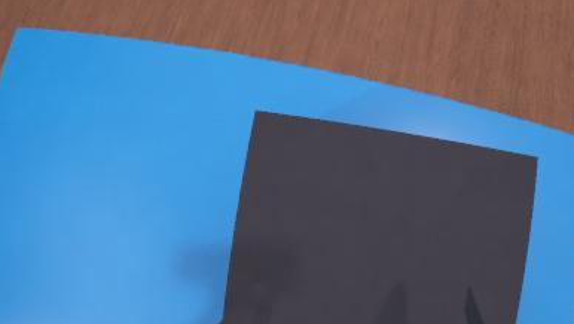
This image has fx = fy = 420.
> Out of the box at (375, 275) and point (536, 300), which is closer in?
box at (375, 275)
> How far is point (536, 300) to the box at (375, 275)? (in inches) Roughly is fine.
7
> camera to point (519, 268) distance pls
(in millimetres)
210
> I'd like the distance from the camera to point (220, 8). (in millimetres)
1229
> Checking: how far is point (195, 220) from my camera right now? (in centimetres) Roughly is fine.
33
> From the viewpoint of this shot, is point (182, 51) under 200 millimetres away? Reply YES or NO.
NO.
